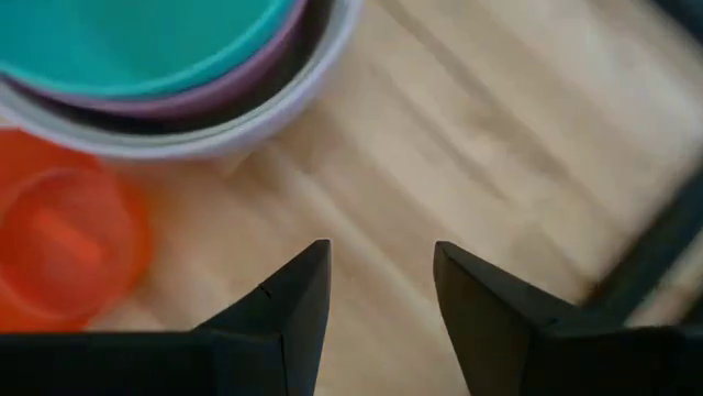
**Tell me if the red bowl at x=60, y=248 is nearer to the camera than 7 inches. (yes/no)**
No

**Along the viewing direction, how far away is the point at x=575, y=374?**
2.0 inches

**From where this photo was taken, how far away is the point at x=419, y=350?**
9.2 inches

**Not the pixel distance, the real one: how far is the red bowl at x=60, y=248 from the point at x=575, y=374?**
11.4 inches

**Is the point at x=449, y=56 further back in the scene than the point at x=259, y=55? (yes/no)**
Yes

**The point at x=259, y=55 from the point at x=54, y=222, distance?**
7.8 inches

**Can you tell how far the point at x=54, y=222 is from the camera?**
9.3 inches

